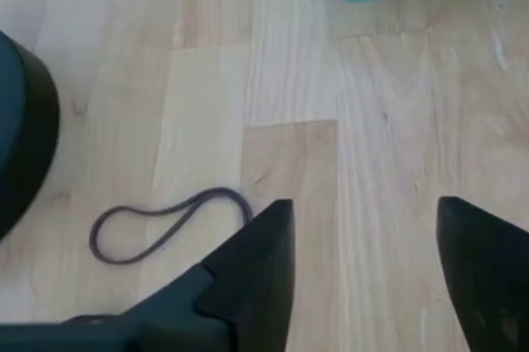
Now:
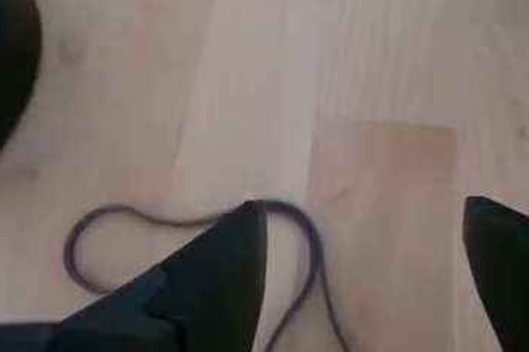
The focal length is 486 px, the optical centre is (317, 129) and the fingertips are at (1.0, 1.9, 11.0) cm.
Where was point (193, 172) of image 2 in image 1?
[166, 177]
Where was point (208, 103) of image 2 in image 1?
[172, 129]
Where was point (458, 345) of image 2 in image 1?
[344, 287]
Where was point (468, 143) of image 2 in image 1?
[347, 129]
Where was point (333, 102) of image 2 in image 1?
[255, 114]
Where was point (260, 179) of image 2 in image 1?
[210, 175]
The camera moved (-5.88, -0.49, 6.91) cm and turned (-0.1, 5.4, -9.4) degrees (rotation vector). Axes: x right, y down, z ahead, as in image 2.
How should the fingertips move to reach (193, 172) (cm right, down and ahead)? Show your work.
In image 1: (166, 177)
Lens distortion: small
With the camera's turn undone = (166, 177) rotated by (0.1, -5.4, 9.4) degrees = (108, 148)
Parallax in x = 108 - 193 = -85 px
Pixels from centre = 108 - 317 = -209 px
Depth = (focal length * move right - pixels from centre * move ahead) / parallax = (486 * (-5.88) - (-209) * 6.91) / (-85) = (-2857.68 - (-1444.19)) / (-85) = -1413.49 / (-85) = 16.6 cm
Right of the camera = (x - centre x) * depth / focal length = (193 - 317) * 16.6 / 486 = -4.2 cm
Down from the camera = (y - centre y) * depth / focal length = (172 - 129) * 16.6 / 486 = 1.5 cm
Offset = (right, down, depth) - fingertips = (-4.2, 1.5, 16.6) - (1.0, 1.9, 11.0) = (-5.2, -0.4, 5.6) cm
Would the fingertips close on that exact spot? no
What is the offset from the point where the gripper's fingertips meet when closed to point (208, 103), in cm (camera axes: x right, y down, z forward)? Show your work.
In image 1: (172, 129)
Lens distortion: small
With the camera's turn undone = (172, 129) rotated by (0.1, -5.4, 9.4) degrees = (123, 100)
Parallax in x = 123 - 208 = -85 px
Pixels from centre = 123 - 317 = -194 px
Depth = (focal length * move right - pixels from centre * move ahead) / parallax = (486 * (-5.88) - (-194) * 6.91) / (-85) = (-2857.68 - (-1340.54)) / (-85) = -1517.14 / (-85) = 17.8 cm
Right of the camera = (x - centre x) * depth / focal length = (208 - 317) * 17.8 / 486 = -4.0 cm
Down from the camera = (y - centre y) * depth / focal length = (103 - 129) * 17.8 / 486 = -1.0 cm
Offset = (right, down, depth) - fingertips = (-4.0, -1.0, 17.8) - (1.0, 1.9, 11.0) = (-5.0, -2.9, 6.8) cm
Would the fingertips close on that exact spot? no
